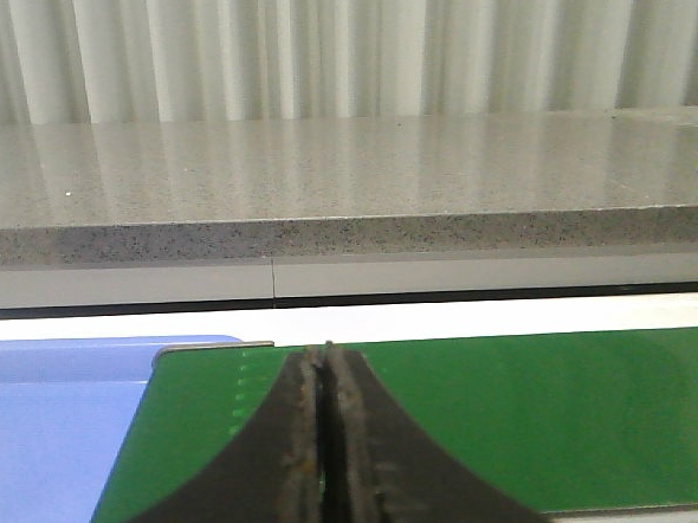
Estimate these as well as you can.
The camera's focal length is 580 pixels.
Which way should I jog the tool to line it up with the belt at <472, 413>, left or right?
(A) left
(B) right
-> B
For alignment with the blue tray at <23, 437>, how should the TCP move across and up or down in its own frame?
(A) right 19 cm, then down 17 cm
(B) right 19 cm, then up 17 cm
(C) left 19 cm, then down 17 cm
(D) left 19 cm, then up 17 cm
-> C
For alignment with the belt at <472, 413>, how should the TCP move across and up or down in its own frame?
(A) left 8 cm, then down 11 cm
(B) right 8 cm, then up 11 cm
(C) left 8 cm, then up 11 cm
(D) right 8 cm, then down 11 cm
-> D
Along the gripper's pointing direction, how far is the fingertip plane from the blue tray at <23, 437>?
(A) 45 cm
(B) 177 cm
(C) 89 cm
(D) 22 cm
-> D
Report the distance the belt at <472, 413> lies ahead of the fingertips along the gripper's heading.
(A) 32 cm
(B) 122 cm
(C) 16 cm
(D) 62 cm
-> C
